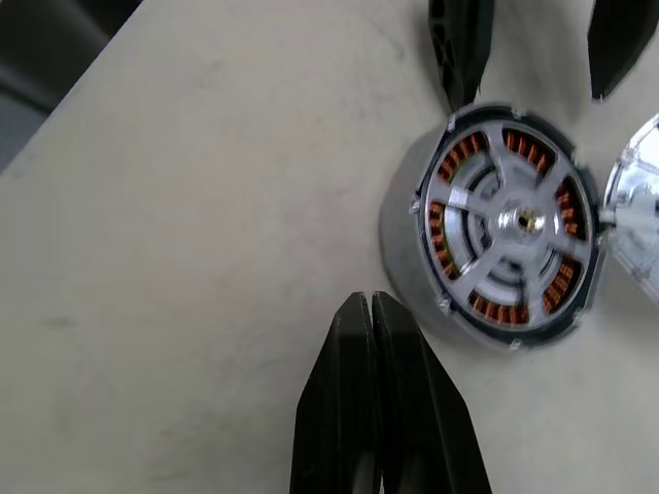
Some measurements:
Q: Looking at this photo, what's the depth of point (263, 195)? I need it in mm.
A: 143
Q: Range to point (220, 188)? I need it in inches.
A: 5.4
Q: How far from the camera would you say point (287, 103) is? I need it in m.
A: 0.152
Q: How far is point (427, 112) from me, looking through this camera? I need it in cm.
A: 17.5
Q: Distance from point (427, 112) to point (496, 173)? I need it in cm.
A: 4.3
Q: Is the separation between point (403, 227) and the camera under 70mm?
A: no
